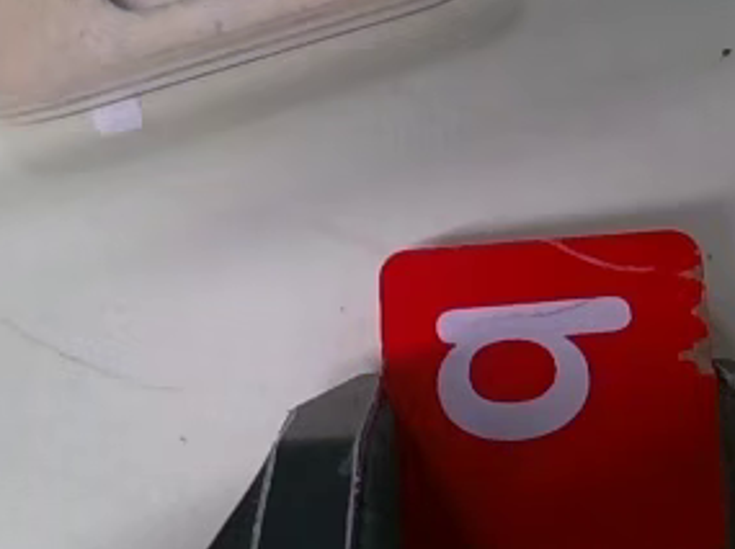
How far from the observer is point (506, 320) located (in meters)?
0.097

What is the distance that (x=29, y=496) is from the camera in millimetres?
115

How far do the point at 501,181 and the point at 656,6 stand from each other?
30 mm

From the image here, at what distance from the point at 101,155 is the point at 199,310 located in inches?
0.87

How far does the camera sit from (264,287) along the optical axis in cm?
11.9

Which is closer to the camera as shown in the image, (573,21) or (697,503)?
(697,503)

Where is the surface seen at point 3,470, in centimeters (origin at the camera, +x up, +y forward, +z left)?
(-2.2, 11.6, 4.1)

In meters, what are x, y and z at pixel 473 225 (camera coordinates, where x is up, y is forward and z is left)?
(0.006, 0.117, -0.012)

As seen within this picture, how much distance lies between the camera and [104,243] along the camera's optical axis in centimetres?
12.2

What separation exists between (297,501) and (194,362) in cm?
4.8

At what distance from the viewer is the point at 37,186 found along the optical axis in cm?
12.3

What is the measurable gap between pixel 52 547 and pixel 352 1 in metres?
0.070

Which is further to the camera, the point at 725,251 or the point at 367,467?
the point at 725,251

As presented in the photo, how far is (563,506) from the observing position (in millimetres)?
91

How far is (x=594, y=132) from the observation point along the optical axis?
12.0 cm

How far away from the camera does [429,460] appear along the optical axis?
95 millimetres

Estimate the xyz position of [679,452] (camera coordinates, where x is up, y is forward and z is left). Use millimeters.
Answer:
(-16, 91, -29)

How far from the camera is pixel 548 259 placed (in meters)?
0.100

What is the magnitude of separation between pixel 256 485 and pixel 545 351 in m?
0.034
